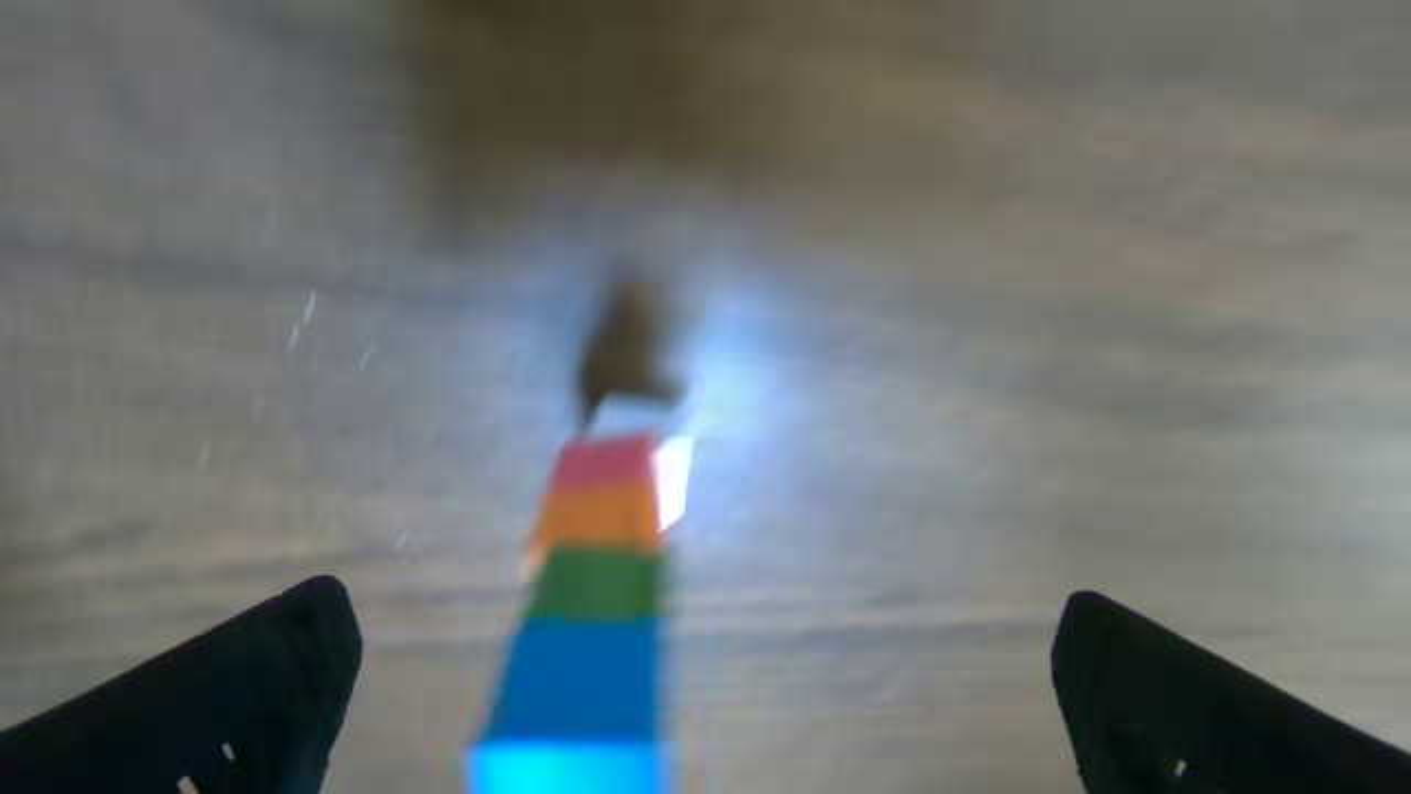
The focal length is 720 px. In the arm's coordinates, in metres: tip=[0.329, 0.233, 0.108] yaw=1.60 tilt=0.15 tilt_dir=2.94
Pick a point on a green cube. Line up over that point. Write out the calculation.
Green cube: at (600, 583)
Spot straight below the gripper: (696, 366)
Error right in the image ≈ -0.018 m
Error up in the image ≈ -0.016 m
Image right, in the arm's axes = (cos(yaw), sin(yaw)) = (cos(1.60), sin(1.60)) = (-0.029, 1.000)
Image up, in the arm's axes = (-sin(yaw), cos(yaw)) = (-1.000, -0.029)
Move = error right * image right + error up * image up = -0.018 * (-0.029, 1.000) + (-0.016) * (-1.000, -0.029) = (0.017, -0.018) m
Goal = tip + move = (0.329, 0.233) + (0.017, -0.018) = (0.346, 0.215) m
Distance to move = sqrt(0.017^2 + (-0.018)^2) = 0.025 m
Lined up already (within 0.02 m)? 0.025 >= 0.02, so no
